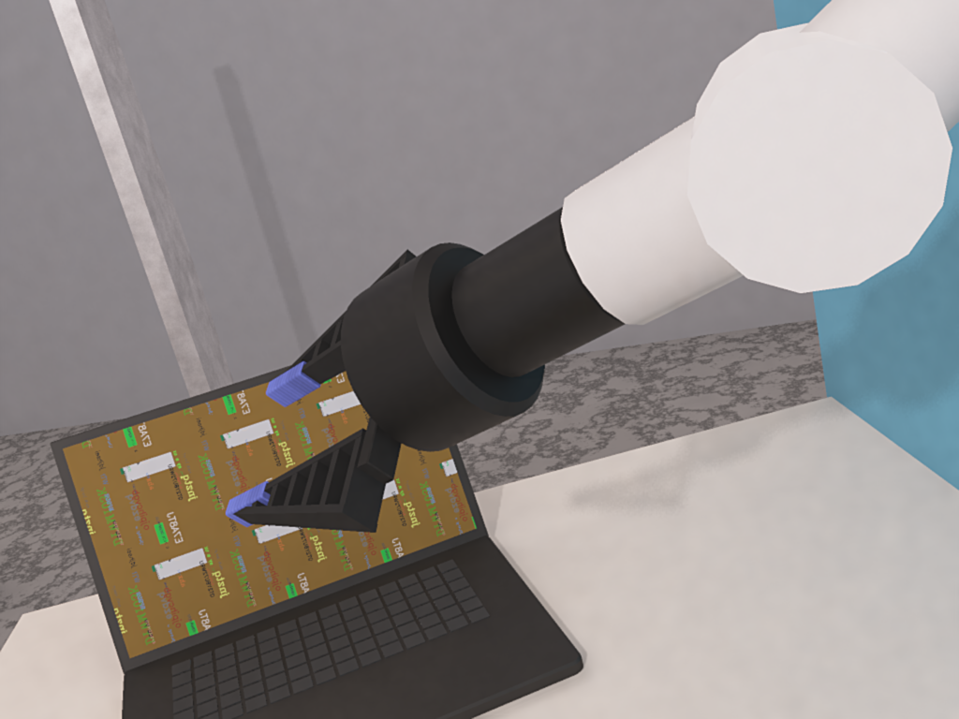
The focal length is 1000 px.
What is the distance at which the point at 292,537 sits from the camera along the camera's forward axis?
922 millimetres

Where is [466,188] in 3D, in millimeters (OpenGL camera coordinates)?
(-44, 595, -3472)

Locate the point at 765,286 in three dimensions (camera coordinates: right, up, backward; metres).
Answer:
(0.965, 0.245, -3.360)

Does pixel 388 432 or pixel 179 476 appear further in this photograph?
pixel 179 476

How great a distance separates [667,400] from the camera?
3.018 meters

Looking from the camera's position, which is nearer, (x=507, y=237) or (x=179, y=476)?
(x=179, y=476)

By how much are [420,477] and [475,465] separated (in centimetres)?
196.0

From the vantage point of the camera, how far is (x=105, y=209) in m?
3.829

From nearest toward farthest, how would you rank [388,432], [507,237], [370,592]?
[388,432], [370,592], [507,237]

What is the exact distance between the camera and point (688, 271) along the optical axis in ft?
0.962

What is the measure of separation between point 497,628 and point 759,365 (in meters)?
2.457

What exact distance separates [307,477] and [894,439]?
738mm

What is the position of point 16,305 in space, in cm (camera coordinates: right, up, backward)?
(-190.0, 22.1, -408.9)

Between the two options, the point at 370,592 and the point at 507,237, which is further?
the point at 507,237

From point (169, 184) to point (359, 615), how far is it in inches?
124.75

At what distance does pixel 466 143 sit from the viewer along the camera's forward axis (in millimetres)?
3414

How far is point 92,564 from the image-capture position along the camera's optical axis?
2.908 ft

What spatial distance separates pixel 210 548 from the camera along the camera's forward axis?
907 mm

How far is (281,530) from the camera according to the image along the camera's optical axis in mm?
921

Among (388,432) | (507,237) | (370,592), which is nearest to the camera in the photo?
(388,432)

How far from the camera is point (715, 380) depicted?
3073 millimetres

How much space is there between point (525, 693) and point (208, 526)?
0.344m

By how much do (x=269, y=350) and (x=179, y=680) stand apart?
3.116 meters
